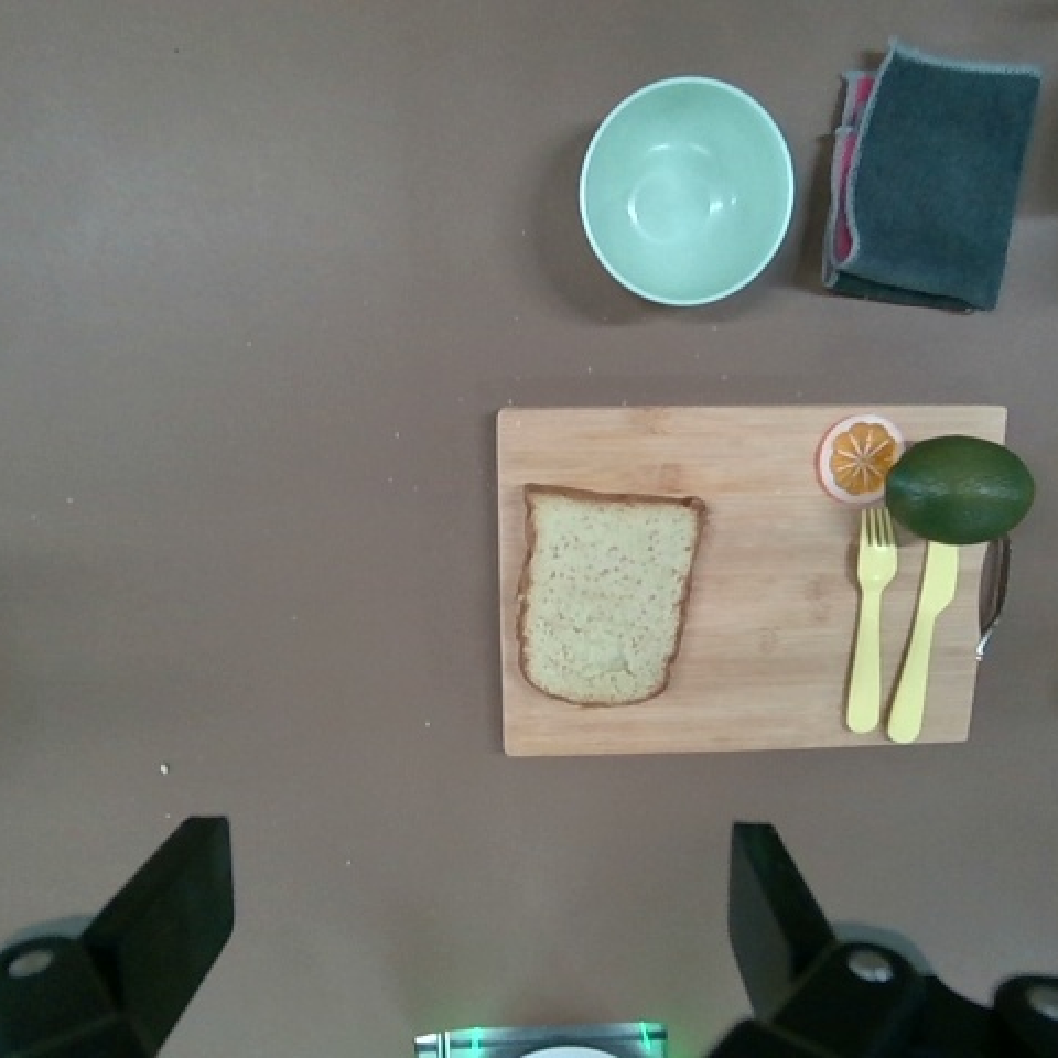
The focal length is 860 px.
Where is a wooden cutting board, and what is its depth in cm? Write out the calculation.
Position in the image: (768, 640)
Edges: (750, 409), (753, 748)
Size in pixels = √((753 − 750)² + (748 − 409)²) = 339 px
Physical size ≈ 23.5 cm
Distance = focal length × physical size ÷ size in pixels = 860 × 23.5 ÷ 339 = 59.6 cm
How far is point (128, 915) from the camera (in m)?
0.116
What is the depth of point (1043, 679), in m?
0.604
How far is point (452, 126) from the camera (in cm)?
50.6
